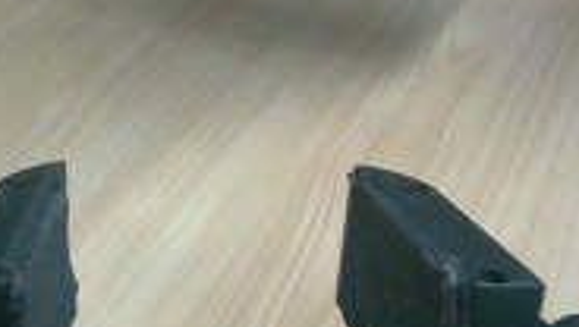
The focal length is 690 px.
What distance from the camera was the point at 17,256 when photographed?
75mm

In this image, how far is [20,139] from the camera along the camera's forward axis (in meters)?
0.254

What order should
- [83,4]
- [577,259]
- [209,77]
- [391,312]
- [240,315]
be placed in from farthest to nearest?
1. [83,4]
2. [209,77]
3. [577,259]
4. [240,315]
5. [391,312]

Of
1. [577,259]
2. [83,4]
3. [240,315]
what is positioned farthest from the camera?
[83,4]

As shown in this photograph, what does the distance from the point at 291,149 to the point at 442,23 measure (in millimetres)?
133

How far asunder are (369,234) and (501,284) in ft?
0.078

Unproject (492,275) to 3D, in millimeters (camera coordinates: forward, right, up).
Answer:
(80, 22, -12)

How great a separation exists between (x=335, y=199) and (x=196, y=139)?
0.193 ft

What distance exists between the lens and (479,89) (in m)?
0.318

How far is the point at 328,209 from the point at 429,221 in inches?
6.16

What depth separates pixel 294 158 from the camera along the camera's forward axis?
26.6 cm

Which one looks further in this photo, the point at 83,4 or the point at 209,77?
the point at 83,4

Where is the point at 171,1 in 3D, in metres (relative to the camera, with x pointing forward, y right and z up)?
(0.353, -0.061, 0.084)

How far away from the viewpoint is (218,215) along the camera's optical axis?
0.238 meters

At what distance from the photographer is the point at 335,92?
1.000 feet

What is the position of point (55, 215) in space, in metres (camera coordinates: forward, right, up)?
(0.089, -0.032, -0.007)

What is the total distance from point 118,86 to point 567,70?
20.0 cm

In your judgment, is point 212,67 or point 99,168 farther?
point 212,67

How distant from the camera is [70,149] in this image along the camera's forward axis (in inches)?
10.00

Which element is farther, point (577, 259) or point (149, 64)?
point (149, 64)

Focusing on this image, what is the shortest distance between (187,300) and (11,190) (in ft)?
0.399

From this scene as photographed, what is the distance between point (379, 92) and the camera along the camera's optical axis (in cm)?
30.8

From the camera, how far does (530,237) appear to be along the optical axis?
24.9 cm
